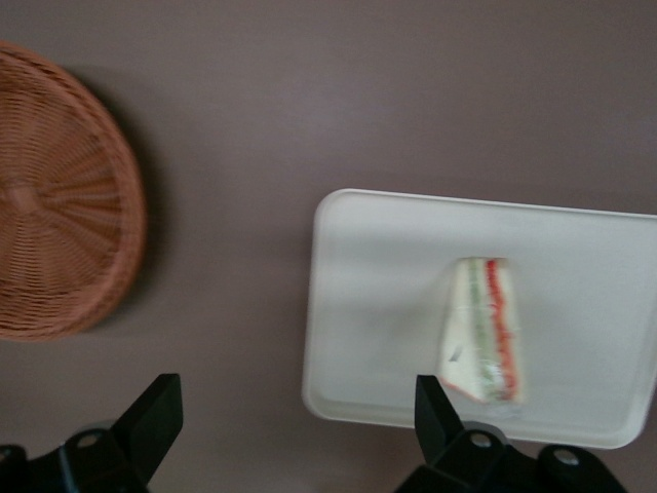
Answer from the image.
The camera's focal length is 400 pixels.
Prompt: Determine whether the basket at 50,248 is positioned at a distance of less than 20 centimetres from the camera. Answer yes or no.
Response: no

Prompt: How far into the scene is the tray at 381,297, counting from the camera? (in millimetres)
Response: about 435 millimetres

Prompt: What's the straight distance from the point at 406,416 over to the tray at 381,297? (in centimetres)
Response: about 14.9 centimetres

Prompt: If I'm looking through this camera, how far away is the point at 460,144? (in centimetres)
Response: about 39.6 centimetres

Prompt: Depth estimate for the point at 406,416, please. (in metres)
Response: about 0.462 metres

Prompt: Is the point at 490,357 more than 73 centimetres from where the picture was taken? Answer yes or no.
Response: no

